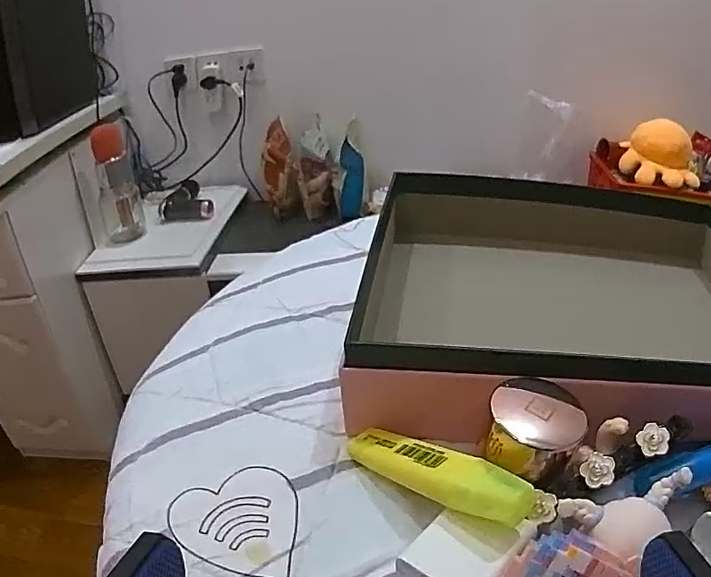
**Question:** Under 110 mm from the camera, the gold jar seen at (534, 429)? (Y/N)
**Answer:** N

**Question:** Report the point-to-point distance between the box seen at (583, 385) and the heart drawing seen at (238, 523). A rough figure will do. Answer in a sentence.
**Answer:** The real-world distance between the box seen at (583, 385) and the heart drawing seen at (238, 523) is approximately 178 mm.

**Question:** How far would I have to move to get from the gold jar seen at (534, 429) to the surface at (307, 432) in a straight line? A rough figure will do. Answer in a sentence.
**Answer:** The segment joining the gold jar seen at (534, 429) and the surface at (307, 432) has a length of 124 mm.

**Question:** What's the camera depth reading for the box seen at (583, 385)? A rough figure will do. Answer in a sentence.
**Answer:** Relative to the camera, the box seen at (583, 385) sits at a depth of 246 mm.

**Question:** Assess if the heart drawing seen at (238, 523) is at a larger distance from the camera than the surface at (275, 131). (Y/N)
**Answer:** N

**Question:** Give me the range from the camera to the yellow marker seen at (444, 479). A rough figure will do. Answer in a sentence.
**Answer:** From the viewpoint of this photo, the yellow marker seen at (444, 479) is 221 mm away.

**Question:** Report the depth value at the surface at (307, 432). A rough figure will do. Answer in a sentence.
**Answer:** The surface at (307, 432) sits 288 mm from the camera.

